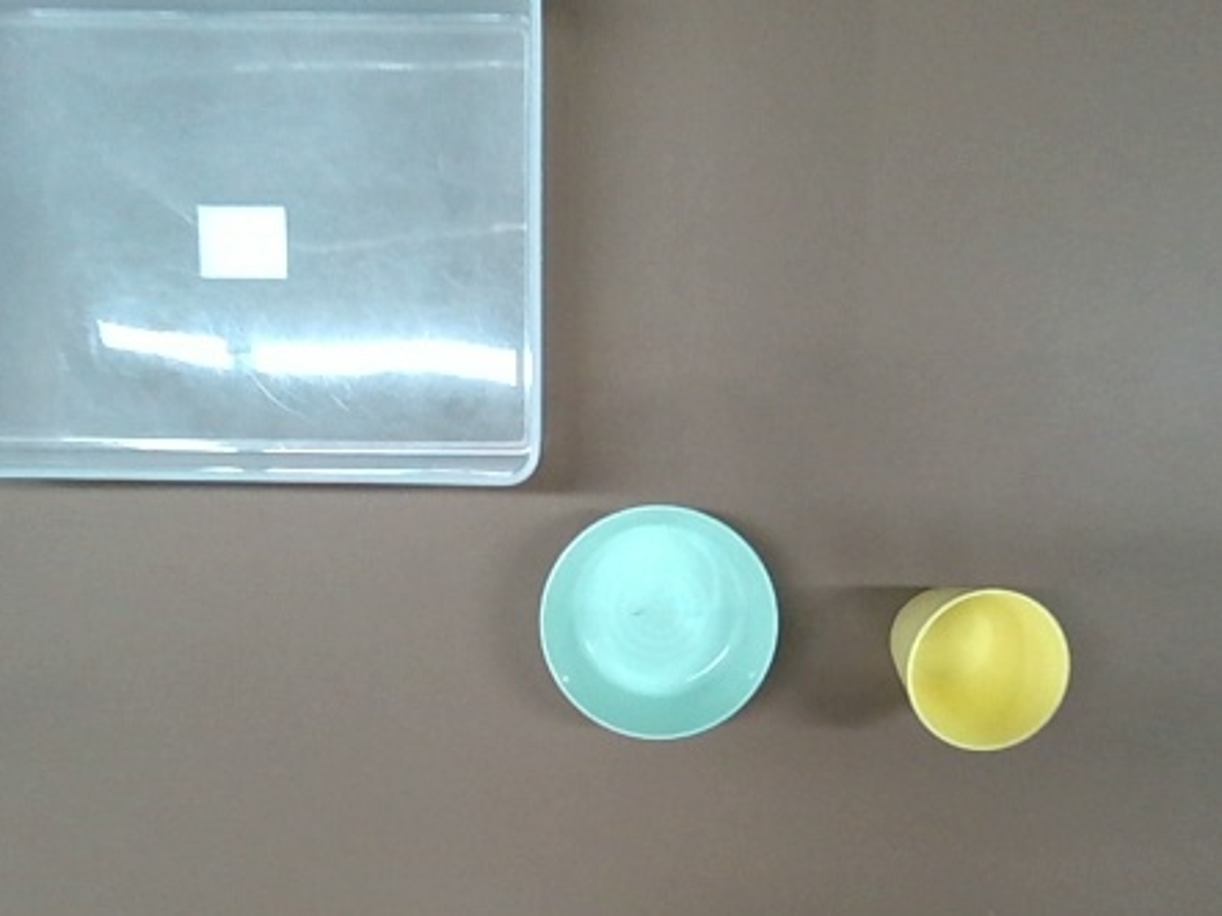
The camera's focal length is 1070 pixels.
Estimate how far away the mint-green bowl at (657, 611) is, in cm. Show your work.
Physical size ≈ 12.1 cm
Opposite edges: (542, 622), (776, 622)
Size in the image = 776 − 542 = 234 px
Distance = focal length × physical size ÷ size in the image = 1070 × 12.1 ÷ 234 = 55.3 cm
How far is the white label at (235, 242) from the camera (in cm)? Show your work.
Physical size ≈ 4.4 cm
Opposite edges: (198, 241), (284, 244)
Size in the image = √((284 − 198)² + (244 − 241)²) = 86 px
Distance = focal length × physical size ÷ size in the image = 1070 × 4.4 ÷ 86 = 54.7 cm
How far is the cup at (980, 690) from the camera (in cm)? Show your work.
Physical size ≈ 8.4 cm
Opposite edges: (980, 589), (980, 749)
Size in the image = 749 − 589 = 160 px
Distance = focal length × physical size ÷ size in the image = 1070 × 8.4 ÷ 160 = 56.2 cm
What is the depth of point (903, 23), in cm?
53.0
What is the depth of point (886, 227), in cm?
54.6
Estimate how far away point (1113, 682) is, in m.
0.583
